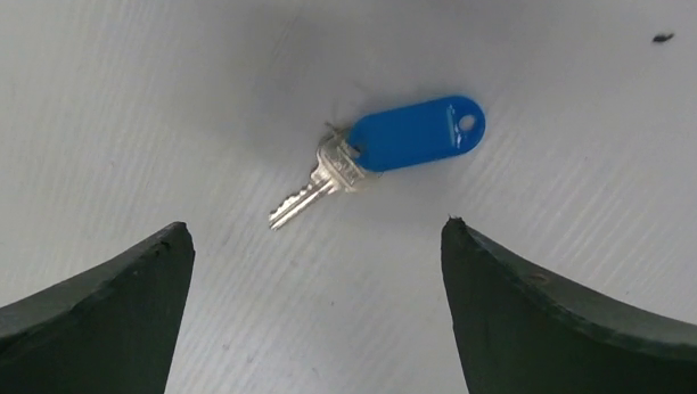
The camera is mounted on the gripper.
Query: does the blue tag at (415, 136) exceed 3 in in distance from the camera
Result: Yes
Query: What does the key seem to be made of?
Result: The key seems to be made of metal.
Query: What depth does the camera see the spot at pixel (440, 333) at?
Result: 8.3 in
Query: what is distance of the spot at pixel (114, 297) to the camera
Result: 3.6 in
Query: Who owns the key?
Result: Can't tell from the photo.
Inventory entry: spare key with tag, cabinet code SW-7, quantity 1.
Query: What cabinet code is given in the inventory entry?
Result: The cabinet code given is SW-7.
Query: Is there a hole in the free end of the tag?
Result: Yes, there is a small hole near the tag's rounded end.
